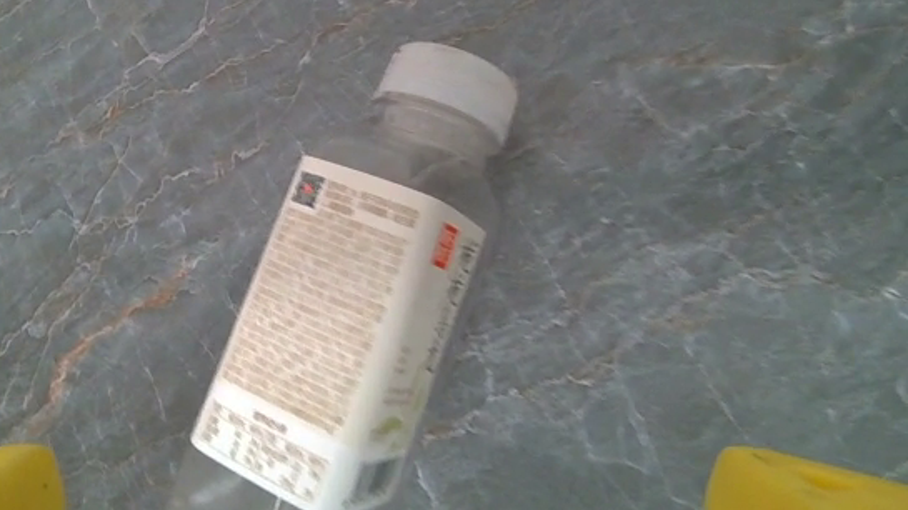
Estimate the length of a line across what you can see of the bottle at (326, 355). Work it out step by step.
Real size ~ 5.6 cm
Edges: (236, 322), (429, 393)
Size in the image = sqrt((429 - 236)**2 + (393 - 322)**2) = 206 px
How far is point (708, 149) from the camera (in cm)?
19.9
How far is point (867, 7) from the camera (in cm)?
19.1
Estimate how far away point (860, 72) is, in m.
0.189
